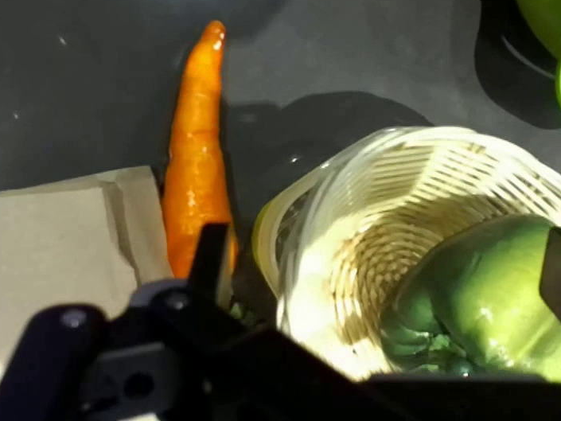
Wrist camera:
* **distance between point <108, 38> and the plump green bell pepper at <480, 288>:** 22.4 cm.
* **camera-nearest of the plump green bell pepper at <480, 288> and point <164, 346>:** Point <164, 346>.
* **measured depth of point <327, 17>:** 33.8 cm.
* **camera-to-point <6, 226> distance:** 28.4 cm.
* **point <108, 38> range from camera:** 30.7 cm.
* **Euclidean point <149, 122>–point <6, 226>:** 8.8 cm.
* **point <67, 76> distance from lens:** 30.3 cm.
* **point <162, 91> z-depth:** 31.5 cm.
